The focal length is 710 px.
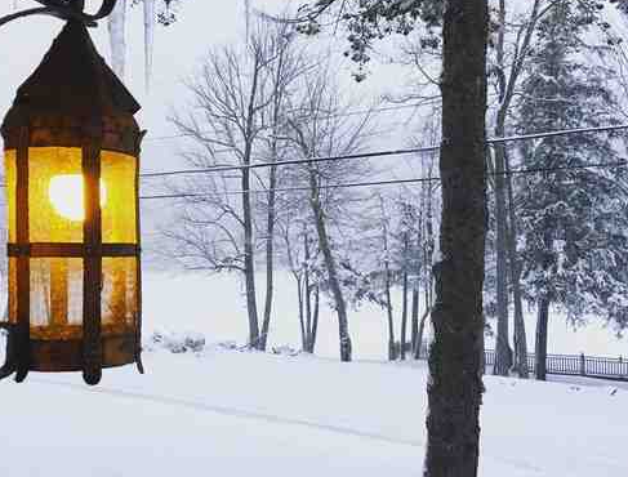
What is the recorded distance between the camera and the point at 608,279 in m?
15.8

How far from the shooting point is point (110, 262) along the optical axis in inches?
45.9

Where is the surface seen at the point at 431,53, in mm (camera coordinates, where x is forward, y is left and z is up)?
(13679, -2223, 3519)

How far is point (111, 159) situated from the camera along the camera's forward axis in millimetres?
1165

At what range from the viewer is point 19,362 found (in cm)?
110

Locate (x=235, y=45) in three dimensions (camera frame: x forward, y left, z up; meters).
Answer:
(17.13, 1.91, 4.66)

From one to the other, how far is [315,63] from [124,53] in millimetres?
14077

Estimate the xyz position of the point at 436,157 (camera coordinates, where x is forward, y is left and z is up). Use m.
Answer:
(18.14, -3.08, 2.03)

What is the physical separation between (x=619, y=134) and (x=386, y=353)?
9.70m

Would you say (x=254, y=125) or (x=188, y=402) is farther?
(x=254, y=125)

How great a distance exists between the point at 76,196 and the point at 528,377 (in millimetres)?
15203

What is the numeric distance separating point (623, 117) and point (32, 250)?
54.0ft

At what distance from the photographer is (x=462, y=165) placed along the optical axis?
13.2 ft

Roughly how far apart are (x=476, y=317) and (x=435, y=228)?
16.8 meters

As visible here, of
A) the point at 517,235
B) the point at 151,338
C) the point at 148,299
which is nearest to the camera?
the point at 151,338

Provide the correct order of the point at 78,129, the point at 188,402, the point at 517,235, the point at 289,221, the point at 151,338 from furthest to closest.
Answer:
the point at 289,221
the point at 517,235
the point at 151,338
the point at 188,402
the point at 78,129

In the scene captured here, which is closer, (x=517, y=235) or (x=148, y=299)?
(x=517, y=235)

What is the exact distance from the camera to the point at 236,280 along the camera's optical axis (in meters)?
22.3

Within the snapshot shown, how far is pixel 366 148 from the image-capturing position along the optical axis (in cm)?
1791

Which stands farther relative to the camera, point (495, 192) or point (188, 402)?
point (495, 192)

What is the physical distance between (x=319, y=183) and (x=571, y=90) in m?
5.97

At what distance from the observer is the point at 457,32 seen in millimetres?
4053

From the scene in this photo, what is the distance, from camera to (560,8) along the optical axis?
31.4 ft
